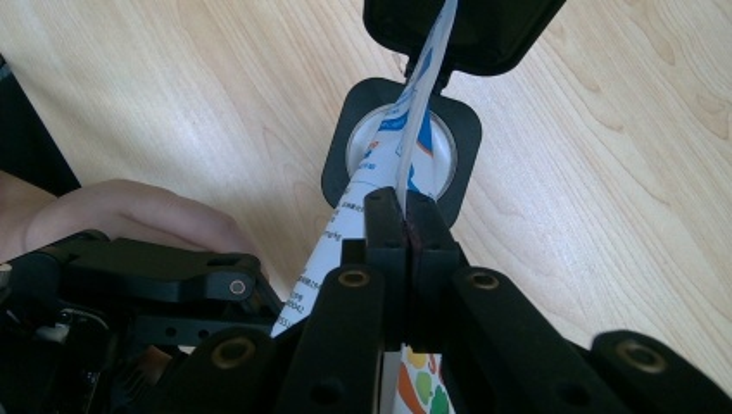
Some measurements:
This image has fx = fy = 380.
Q1. From the camera's point of view, which is nearer: the spot at (489,326) or the spot at (82,59)?
A1. the spot at (489,326)

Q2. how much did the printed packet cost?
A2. can't tell from the photo

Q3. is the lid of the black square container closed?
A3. No, it's flipped open.

Q4. Which lies at a shorter distance from the camera: the spot at (622,107) or the spot at (444,147)?
A4. The spot at (444,147) is closer.

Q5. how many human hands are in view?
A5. one

